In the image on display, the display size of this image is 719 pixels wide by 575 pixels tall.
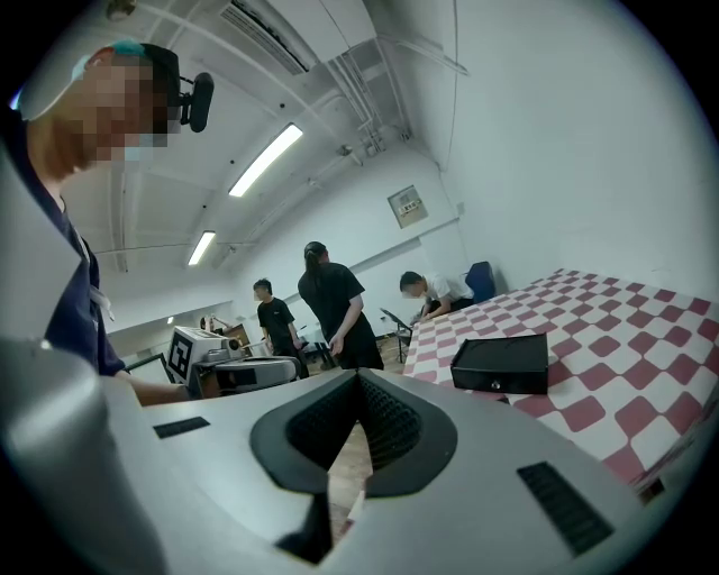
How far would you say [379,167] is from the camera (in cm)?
246.0

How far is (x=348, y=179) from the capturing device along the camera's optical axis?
2.659 meters

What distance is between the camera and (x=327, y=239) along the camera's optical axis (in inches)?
117.89

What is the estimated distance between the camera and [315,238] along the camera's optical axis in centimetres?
307.1

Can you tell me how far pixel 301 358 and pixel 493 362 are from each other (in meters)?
2.195

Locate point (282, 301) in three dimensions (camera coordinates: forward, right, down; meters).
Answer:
(2.137, -1.027, 0.202)

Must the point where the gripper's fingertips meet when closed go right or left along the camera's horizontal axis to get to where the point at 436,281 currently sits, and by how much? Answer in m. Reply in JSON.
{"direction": "right", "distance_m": 0.774}

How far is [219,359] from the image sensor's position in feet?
0.567

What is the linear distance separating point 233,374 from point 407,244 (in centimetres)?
273.1

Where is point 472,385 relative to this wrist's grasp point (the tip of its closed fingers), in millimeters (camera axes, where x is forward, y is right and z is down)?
(250, 301, 207)

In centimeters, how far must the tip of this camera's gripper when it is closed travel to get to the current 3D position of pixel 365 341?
110.9

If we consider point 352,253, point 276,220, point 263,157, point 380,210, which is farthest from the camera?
point 276,220

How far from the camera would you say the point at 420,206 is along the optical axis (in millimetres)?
2362

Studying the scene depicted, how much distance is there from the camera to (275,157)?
1545 mm

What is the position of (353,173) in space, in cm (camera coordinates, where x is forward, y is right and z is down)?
(261.6, -11.1, -195.5)

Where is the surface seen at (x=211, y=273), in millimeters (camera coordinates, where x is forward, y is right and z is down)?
(3690, -3962, -346)

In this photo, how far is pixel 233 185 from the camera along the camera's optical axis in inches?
64.31

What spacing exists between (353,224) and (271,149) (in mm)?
1663

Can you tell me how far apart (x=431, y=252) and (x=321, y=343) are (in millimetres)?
2309

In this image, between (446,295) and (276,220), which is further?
(276,220)

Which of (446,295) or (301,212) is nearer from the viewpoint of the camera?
(446,295)

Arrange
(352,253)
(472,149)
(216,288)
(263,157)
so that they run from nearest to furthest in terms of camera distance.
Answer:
(472,149) < (263,157) < (352,253) < (216,288)

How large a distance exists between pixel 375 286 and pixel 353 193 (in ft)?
5.445

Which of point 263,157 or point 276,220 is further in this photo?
point 276,220

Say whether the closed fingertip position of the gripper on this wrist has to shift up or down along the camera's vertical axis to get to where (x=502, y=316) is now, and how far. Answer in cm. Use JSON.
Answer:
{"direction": "down", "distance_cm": 7.9}

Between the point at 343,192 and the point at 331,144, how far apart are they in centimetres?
81.9

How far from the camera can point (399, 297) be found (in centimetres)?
282.2
